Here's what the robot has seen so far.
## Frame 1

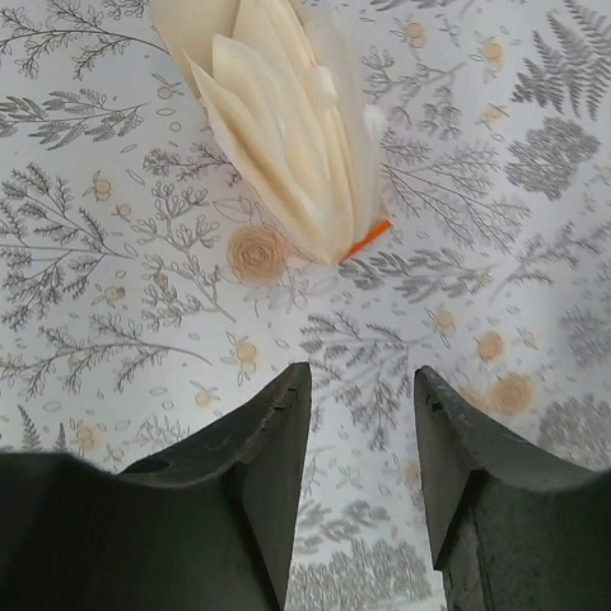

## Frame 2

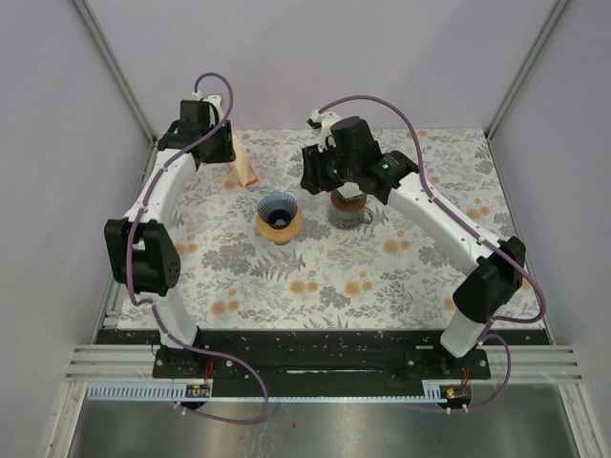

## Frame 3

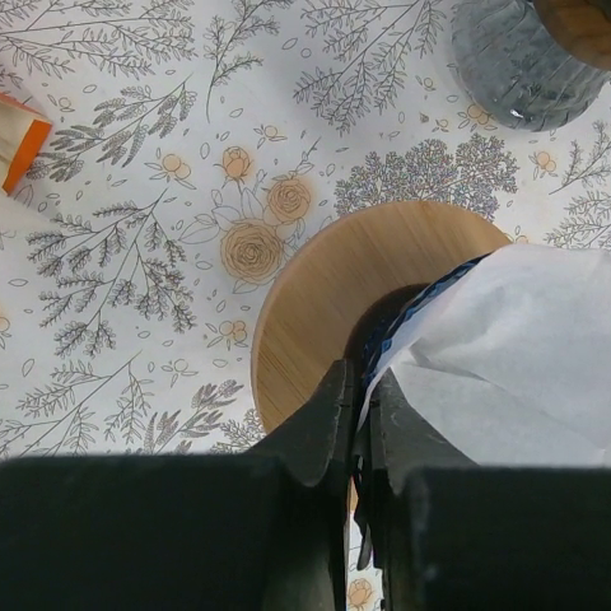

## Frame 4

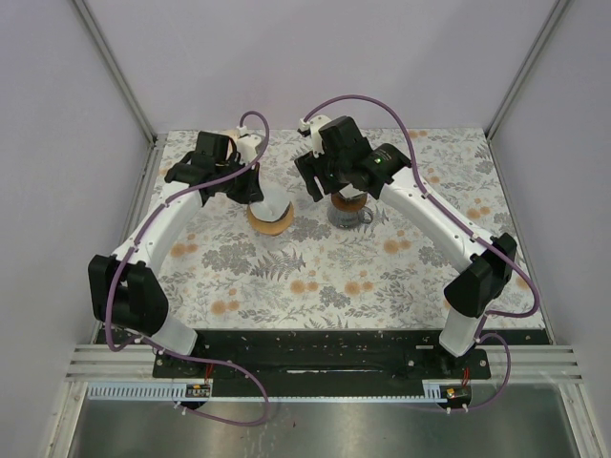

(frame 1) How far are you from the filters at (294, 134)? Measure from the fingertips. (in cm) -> Straight-line range from the fingertips to the filters at (294, 134): 14.2 cm.
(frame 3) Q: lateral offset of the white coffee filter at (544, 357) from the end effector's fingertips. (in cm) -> To line the gripper up with the white coffee filter at (544, 357), it needs to move 4.8 cm right.
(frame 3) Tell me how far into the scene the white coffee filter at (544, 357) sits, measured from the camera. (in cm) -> The camera sees the white coffee filter at (544, 357) at a depth of 13.0 cm.
